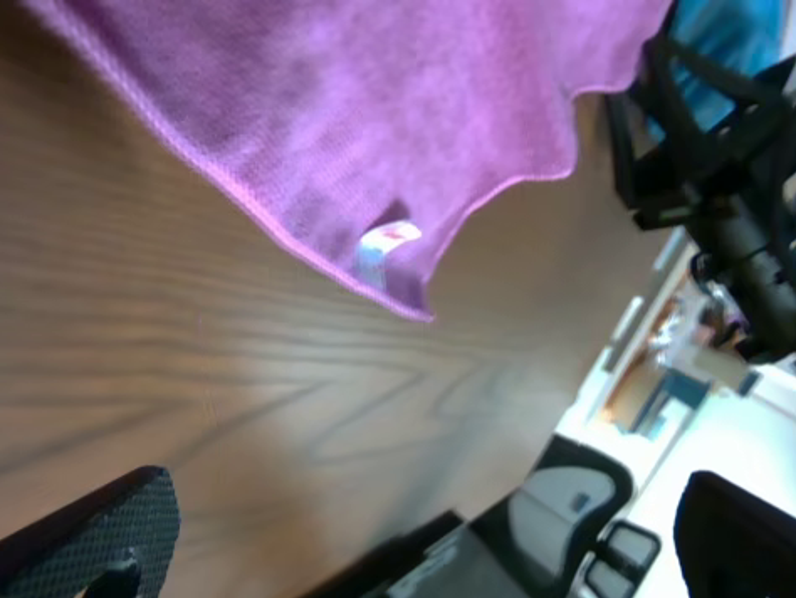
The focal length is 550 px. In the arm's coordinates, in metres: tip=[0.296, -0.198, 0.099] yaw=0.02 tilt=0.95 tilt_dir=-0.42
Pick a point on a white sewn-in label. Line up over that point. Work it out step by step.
White sewn-in label: at (400, 232)
Spot straight below the gripper: (89, 237)
Offset right in the picture ≈ 0.112 m
Offset up in the picture ≈ -0.062 m
Picture right, in the arm's axes = (cos(yaw), sin(yaw)) = (cos(0.02), sin(0.02)) = (1.000, 0.020)
Picture up, in the arm's axes = (-sin(yaw), cos(yaw)) = (-0.020, 1.000)
Move = offset right * picture right + offset up * picture up = 0.112 * (1.000, 0.020) + (-0.062) * (-0.020, 1.000) = (0.113, -0.060) m
Goal = tip + move = (0.296, -0.198) + (0.113, -0.060) = (0.409, -0.258) m
Length of the move = sqrt(0.113^2 + (-0.060)^2) = 0.128 m
Lined up before the move (within 0.02 m)? 0.128 >= 0.02, so no
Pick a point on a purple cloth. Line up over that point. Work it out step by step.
Purple cloth: at (361, 111)
Spot straight below the gripper: (89, 237)
Offset right in the picture ≈ 0.098 m
Offset up in the picture ≈ -0.001 m
Picture right, in the arm's axes = (cos(yaw), sin(yaw)) = (cos(0.02), sin(0.02)) = (1.000, 0.020)
Picture up, in the arm's axes = (-sin(yaw), cos(yaw)) = (-0.020, 1.000)
Move = offset right * picture right + offset up * picture up = 0.098 * (1.000, 0.020) + (-0.001) * (-0.020, 1.000) = (0.098, 0.001) m
Goal = tip + move = (0.296, -0.198) + (0.098, 0.001) = (0.394, -0.197) m
Length of the move = sqrt(0.098^2 + 0.001^2) = 0.098 m
Lined up before the move (within 0.02 m)? 0.098 >= 0.02, so no
